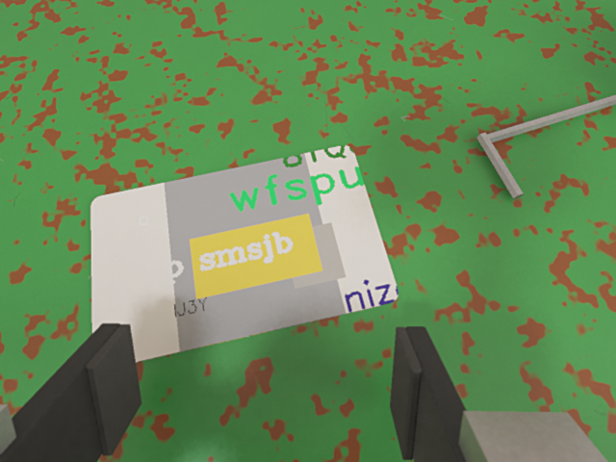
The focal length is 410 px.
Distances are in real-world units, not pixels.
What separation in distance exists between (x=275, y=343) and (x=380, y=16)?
0.129m

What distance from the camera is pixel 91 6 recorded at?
0.546 ft

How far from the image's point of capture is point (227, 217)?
0.413ft

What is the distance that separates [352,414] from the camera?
104 millimetres

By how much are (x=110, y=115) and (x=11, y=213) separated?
4.5cm

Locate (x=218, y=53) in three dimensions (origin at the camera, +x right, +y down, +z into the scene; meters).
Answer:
(-0.034, -0.067, 0.154)

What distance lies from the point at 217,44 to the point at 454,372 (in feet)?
0.459

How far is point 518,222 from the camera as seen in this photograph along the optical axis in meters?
0.122

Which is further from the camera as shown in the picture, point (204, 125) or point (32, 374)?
point (204, 125)

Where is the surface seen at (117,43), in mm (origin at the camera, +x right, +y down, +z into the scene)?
(-74, -73, 158)

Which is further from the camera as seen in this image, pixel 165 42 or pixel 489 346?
pixel 165 42

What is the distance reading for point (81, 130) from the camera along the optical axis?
0.142 metres

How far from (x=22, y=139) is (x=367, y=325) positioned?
133 mm

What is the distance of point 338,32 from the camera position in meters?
0.156

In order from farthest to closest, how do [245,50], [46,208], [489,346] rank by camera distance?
[245,50] → [46,208] → [489,346]

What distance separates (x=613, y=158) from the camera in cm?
13.0

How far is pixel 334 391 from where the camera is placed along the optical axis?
10.6 cm
